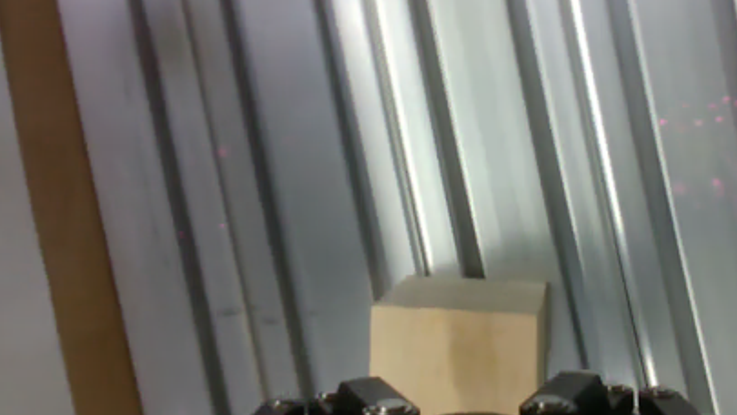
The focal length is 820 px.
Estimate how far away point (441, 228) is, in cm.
34.3
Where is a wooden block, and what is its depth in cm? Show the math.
Location: (455, 328)
Opposite edges: (372, 347), (545, 347)
Apparent span = 545 − 372 = 173 px
Actual span ≈ 6.0 cm
Distance = focal length × actual span ÷ apparent span = 820 × 6.0 ÷ 173 = 28.4 cm
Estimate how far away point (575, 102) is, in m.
0.335
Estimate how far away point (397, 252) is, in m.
0.346
